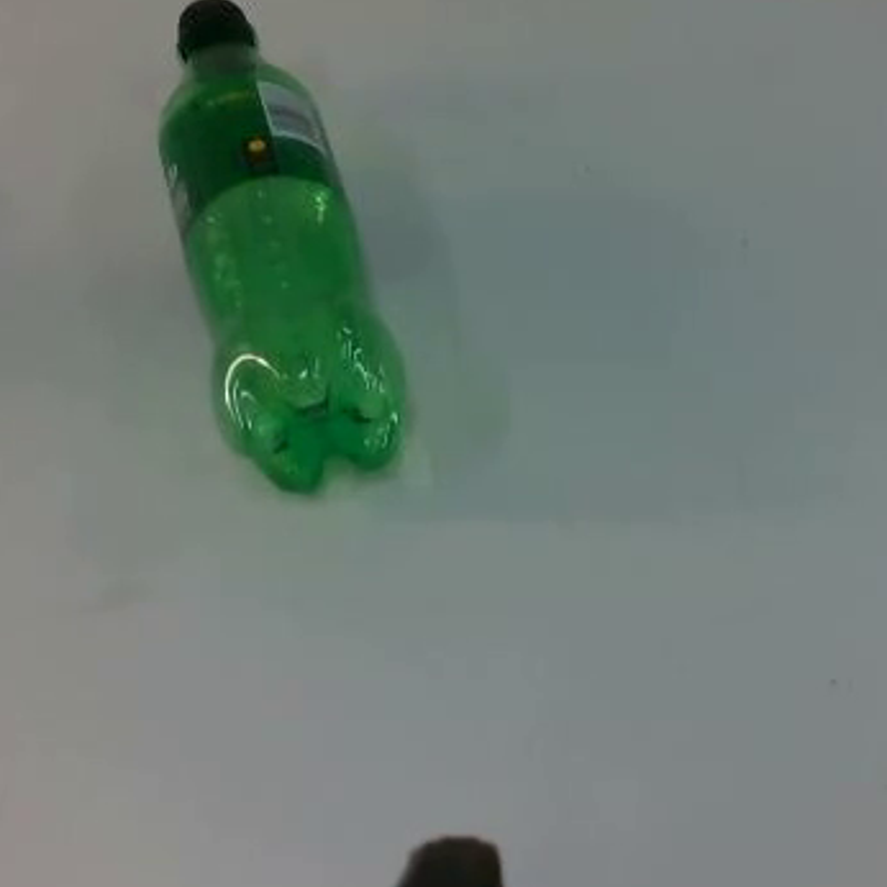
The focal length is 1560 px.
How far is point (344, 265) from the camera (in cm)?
51.2
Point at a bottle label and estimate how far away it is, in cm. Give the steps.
Pixel: (249, 129)
Opposite edges: (164, 168), (319, 121)
Span in pixels = √((319 - 164)² + (168 - 121)²) = 162 px
True span ≈ 5.6 cm
Depth = focal length · true span / span in pixels = 1560 · 5.6 / 162 = 53.9 cm
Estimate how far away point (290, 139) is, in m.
0.53
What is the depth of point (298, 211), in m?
0.51
